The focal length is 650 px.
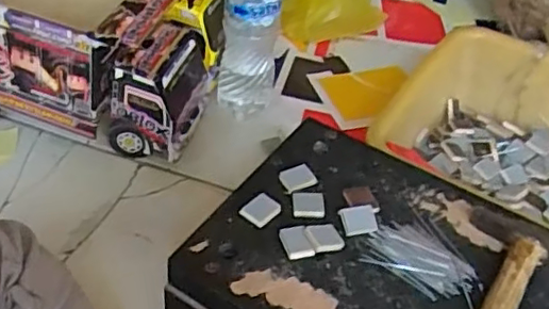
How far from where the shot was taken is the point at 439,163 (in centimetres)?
68.7

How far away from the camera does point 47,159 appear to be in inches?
28.34

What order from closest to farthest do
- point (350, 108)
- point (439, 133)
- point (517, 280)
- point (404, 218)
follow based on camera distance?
point (517, 280) < point (404, 218) < point (439, 133) < point (350, 108)

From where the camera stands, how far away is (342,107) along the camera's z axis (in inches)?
33.27

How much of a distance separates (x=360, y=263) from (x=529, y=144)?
33.7 cm

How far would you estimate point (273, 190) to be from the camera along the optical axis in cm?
52.2

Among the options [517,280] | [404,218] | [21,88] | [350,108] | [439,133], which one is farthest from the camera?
[350,108]

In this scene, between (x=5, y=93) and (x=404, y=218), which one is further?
(x=5, y=93)

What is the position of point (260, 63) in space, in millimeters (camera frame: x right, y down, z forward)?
(-17, -103, 741)

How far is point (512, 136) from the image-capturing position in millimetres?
744

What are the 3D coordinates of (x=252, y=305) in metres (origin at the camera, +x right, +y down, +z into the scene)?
(-0.016, 0.104, 0.450)

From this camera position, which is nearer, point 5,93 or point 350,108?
point 5,93

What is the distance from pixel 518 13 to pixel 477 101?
21.1 centimetres

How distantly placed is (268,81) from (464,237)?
0.353 metres

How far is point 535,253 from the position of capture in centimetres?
48.7

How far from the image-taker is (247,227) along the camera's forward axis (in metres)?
0.494

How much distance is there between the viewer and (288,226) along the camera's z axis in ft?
1.620

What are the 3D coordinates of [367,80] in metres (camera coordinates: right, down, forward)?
(0.117, -0.094, 0.847)

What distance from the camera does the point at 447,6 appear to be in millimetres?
1055

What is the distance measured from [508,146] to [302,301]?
37.3 cm

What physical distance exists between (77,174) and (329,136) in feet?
0.970

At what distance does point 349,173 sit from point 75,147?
1.131ft
